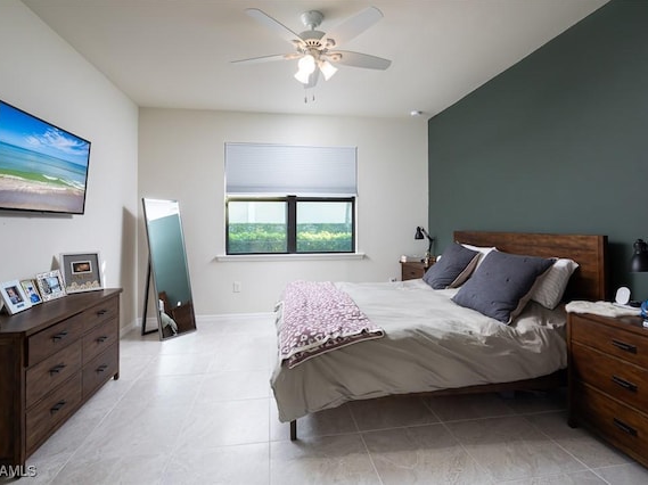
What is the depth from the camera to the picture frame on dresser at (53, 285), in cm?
212.7
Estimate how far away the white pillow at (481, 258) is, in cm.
292.8
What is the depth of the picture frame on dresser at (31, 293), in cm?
195.5
